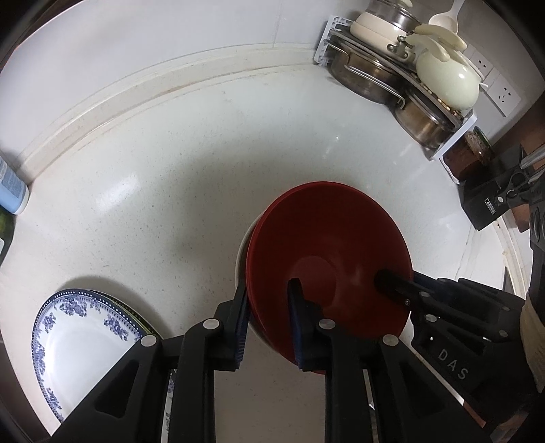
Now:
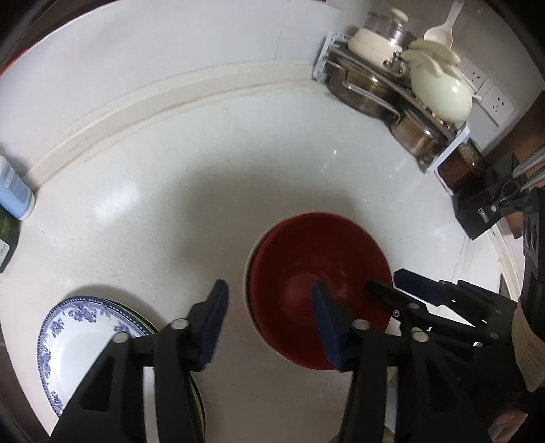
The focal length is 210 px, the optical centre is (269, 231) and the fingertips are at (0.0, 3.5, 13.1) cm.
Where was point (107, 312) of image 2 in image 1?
[96, 305]
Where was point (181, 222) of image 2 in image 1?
[176, 209]
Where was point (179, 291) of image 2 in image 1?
[173, 283]
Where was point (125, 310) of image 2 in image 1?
[115, 303]
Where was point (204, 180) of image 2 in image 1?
[200, 165]
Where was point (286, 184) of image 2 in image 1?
[286, 168]
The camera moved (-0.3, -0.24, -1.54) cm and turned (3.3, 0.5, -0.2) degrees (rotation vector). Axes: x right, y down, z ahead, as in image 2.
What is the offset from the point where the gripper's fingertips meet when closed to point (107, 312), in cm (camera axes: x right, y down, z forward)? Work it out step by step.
In image 1: (96, 305)
Lens distortion: too large to triangulate
Depth ~ 14.6 cm
Right of the camera ~ -15.7 cm
Down from the camera ~ 7.8 cm
From the fingertips = (right, down, depth) - fingertips = (-15.7, 7.8, 14.6) - (0.0, 3.5, 13.1) = (-15.7, 4.3, 1.5) cm
If I closed now, would that point be between the fingertips? no
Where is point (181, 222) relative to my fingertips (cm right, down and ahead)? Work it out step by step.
In image 1: (176, 209)
Lens distortion: small
Corrected for the turn = (176, 209) rotated by (-3.3, -0.5, 0.2) degrees = (174, 221)
Disparity in x = 174 - 181 = -7 px, too small to triangulate
Depth ~ 22.7 cm
Right of the camera ~ -10.2 cm
Down from the camera ~ -1.1 cm
From the fingertips = (right, down, depth) - fingertips = (-10.2, -1.1, 22.7) - (0.0, 3.5, 13.1) = (-10.2, -4.6, 9.6) cm
If I closed now, would that point be between the fingertips? no
